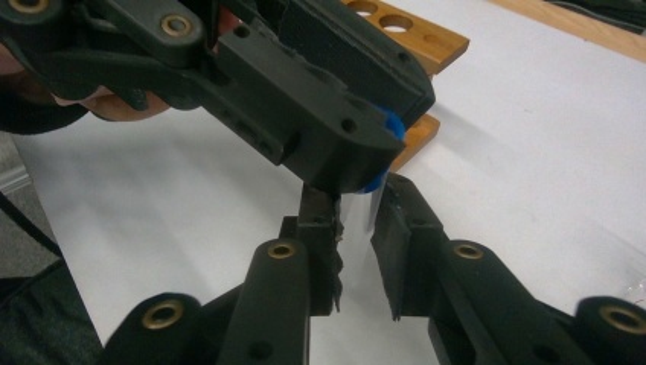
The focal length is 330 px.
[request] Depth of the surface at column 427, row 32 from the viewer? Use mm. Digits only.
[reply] 210
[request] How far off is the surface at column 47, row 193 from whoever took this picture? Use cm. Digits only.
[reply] 24.4
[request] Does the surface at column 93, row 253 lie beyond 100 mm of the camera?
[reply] yes
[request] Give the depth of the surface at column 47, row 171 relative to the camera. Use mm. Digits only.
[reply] 258
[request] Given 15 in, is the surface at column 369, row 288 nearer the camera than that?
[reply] yes
